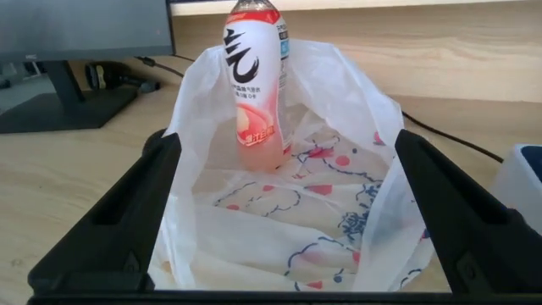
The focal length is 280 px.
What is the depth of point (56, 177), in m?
0.359
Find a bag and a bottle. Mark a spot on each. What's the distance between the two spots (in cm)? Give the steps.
Bag: pixel (315, 227), depth ≈ 25.3 cm
Bottle: pixel (257, 46), depth ≈ 25.6 cm
Offset in the image plane ≈ 17.4 cm
Depth offset = 25.6 − 25.3 = 0.3 cm
Straight-line distance = √(offset in the image plane² + depth offset²) = √(17.4² + 0.3²) = 17.4 cm
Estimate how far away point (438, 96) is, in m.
0.498
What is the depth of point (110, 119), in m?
0.501
